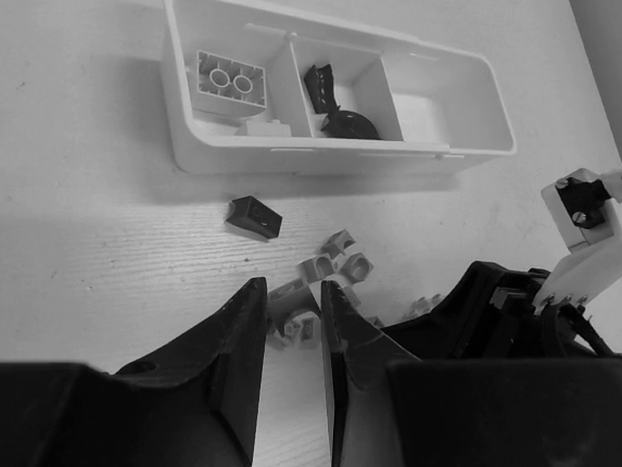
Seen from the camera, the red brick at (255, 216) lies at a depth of 27.7 cm.
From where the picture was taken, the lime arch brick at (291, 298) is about 25.8 cm away.
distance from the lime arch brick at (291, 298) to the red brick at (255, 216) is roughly 5.9 cm
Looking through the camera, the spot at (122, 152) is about 25.9 cm away.
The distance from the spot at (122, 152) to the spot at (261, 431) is 18.9 cm.
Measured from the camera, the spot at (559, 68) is 61.4 cm away.
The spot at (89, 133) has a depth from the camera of 25.2 cm.
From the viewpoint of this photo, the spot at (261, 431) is 25.6 cm away.
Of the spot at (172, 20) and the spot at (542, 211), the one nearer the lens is the spot at (172, 20).
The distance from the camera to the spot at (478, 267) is 21.2 cm.
